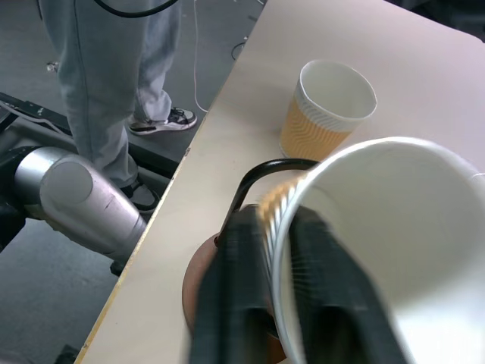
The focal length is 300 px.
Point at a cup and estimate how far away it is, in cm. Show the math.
Pixel: (334, 100)
Opposite edges: (291, 103), (359, 124)
Apparent span = sqrt((359 - 291)^2 + (124 - 103)^2) = 71 px
Real span ≈ 6.1 cm
Depth = focal length * real span / apparent span = 300 * 6.1 / 71 = 25.8 cm
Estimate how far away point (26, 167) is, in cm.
32.0
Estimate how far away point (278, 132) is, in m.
0.325
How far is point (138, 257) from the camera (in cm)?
23.0
